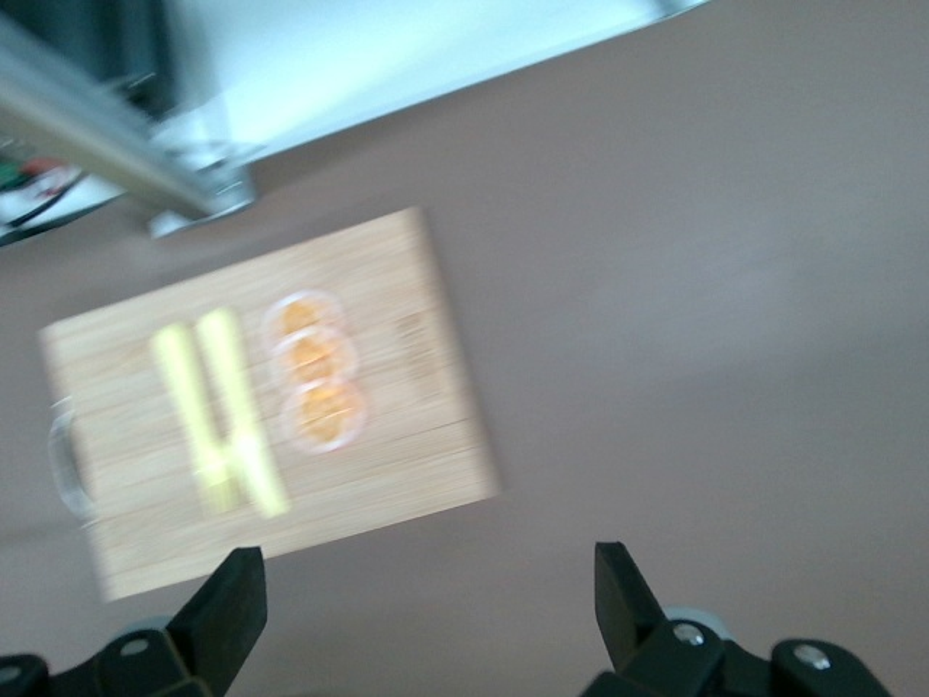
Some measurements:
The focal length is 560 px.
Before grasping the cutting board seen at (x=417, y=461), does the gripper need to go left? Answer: yes
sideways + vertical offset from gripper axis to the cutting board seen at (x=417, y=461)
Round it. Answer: It's 3 centimeters to the left and 6 centimeters down.
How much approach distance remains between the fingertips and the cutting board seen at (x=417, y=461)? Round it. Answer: Still 28 centimeters.
